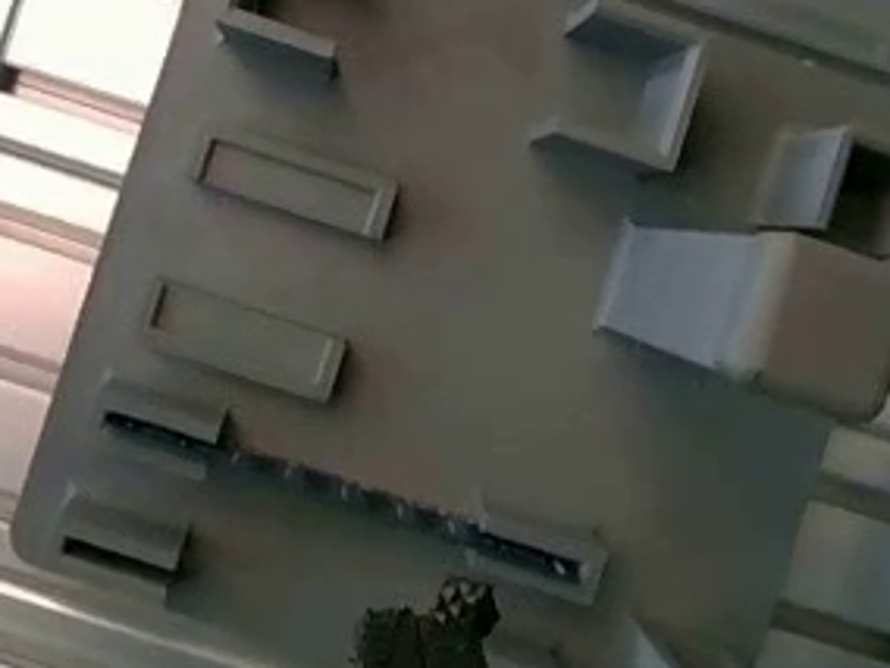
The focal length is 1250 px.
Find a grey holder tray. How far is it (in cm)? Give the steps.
Location: (346, 390)
Edge pixels: (117, 213), (822, 448)
Size in pixels = √((822 − 117)² + (448 − 213)²) = 743 px
True size ≈ 21.5 cm
Depth = focal length × true size / size in pixels = 1250 × 21.5 / 743 = 36.2 cm
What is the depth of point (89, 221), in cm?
36.3
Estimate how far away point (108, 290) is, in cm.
35.5
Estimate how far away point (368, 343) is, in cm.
35.6
